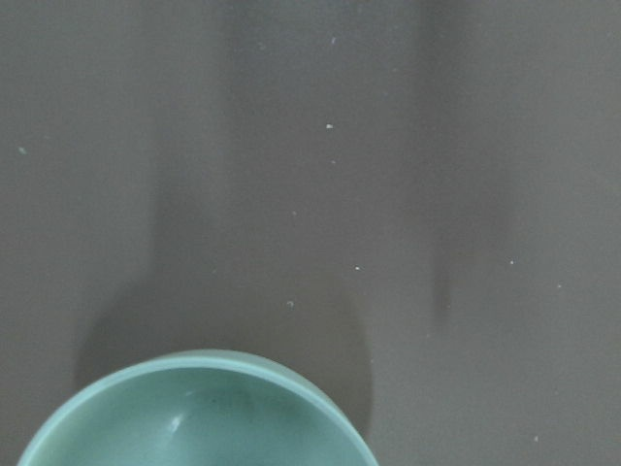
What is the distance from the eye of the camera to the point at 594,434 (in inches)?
8.28

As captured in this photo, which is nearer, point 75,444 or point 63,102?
point 75,444

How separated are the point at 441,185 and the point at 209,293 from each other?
0.115 m

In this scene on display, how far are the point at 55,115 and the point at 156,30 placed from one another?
58 millimetres

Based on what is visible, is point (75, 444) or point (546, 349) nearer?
point (75, 444)

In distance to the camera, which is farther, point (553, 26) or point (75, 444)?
point (553, 26)

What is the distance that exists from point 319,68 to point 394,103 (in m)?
0.036

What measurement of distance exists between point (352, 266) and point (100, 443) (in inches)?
4.97

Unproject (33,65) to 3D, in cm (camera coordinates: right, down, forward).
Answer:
(-12.1, -7.2, 19.5)

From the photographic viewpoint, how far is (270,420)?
7.99 inches

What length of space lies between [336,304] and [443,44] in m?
0.124

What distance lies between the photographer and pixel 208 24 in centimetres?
19.4

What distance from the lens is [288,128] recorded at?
19.8 cm

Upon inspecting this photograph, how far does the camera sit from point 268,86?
19.7 cm

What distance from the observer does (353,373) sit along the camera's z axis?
0.207 meters

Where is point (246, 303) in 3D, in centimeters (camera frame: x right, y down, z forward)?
(-2.9, 3.3, 20.4)

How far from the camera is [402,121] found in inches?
7.81

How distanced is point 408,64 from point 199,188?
0.351ft

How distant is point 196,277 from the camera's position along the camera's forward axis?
203 millimetres

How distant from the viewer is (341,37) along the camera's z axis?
19.5 cm

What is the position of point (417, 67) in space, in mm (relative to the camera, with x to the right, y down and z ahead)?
(46, -72, 197)
